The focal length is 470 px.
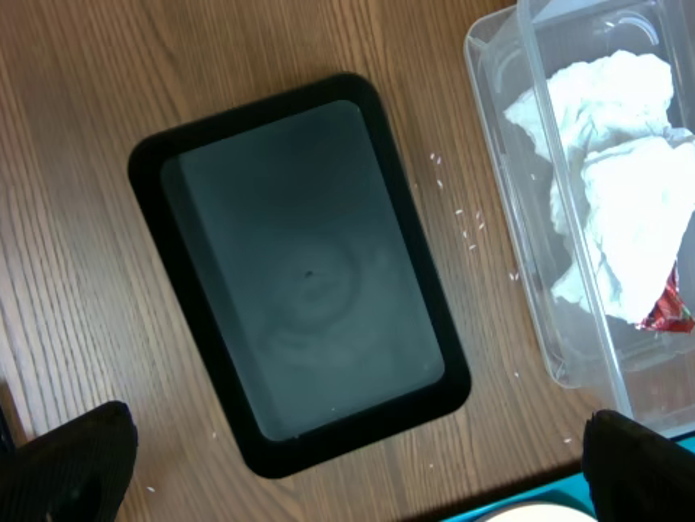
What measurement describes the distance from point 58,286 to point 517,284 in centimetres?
37.6

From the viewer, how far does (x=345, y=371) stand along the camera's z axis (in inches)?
15.70

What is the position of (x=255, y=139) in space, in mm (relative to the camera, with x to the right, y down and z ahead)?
(-72, -95, 373)

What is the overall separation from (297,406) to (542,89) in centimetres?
30.3

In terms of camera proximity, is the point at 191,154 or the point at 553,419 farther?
the point at 553,419

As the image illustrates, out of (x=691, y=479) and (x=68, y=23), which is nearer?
(x=691, y=479)

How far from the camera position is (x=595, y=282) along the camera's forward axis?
0.308 metres

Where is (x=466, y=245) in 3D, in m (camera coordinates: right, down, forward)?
(0.102, -0.013, 0.398)

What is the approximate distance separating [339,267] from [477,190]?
0.133 metres

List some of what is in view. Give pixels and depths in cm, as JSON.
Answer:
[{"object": "black tray", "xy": [303, 276], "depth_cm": 38.8}]

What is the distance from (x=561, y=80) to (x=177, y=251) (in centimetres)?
34.0

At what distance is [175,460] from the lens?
39.5 cm

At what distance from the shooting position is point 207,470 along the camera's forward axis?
398 mm

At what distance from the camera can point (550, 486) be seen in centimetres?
42.0

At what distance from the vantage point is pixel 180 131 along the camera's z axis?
363 millimetres

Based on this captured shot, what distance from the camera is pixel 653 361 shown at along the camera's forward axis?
419 millimetres

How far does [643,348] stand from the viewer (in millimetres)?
417

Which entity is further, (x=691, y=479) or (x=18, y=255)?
(x=18, y=255)
